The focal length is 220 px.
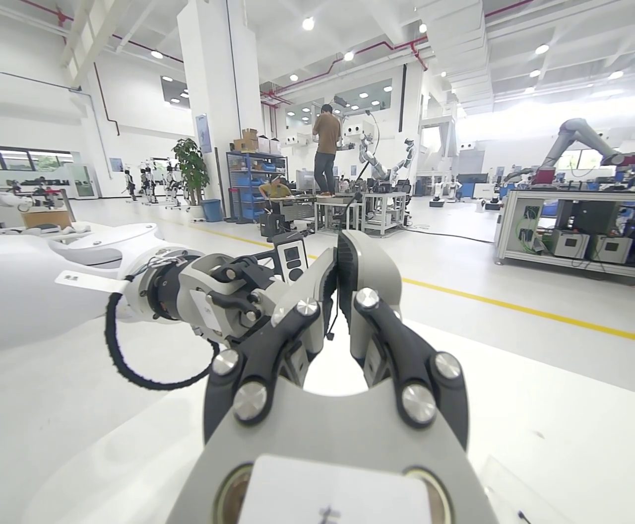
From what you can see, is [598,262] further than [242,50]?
No

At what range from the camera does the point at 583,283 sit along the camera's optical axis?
88.04 inches

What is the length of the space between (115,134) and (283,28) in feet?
17.02

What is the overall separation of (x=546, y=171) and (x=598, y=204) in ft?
1.97

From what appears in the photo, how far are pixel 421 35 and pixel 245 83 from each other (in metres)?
3.94

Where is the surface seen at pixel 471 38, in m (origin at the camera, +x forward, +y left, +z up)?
(4.182, -2.547, 3.890)

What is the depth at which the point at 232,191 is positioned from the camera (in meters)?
4.81

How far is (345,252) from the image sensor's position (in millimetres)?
115

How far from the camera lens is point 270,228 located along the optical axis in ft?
12.70

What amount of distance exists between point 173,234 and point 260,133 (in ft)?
8.63

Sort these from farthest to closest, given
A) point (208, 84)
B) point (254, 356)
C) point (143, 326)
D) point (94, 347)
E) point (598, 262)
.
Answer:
point (208, 84) → point (598, 262) → point (143, 326) → point (94, 347) → point (254, 356)

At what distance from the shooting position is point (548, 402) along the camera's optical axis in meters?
0.37

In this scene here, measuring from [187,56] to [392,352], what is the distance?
19.685ft

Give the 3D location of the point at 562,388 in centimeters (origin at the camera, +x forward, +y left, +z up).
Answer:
(39.3, -40.1, -25.5)

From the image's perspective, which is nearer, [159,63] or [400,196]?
[400,196]

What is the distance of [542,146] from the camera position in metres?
5.69

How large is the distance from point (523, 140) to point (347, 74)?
5.16 metres

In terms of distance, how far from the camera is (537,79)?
5590 mm

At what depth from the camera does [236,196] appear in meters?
4.87

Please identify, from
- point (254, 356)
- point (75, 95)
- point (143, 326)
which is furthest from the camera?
point (75, 95)

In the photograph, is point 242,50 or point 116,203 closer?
point 242,50

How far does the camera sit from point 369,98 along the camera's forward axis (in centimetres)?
666.3

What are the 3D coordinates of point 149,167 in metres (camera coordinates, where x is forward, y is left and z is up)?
(6.217, 5.249, 2.178)
